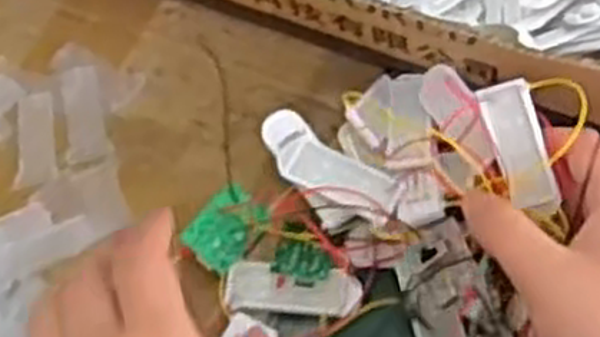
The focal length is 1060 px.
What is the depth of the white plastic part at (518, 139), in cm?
43.4
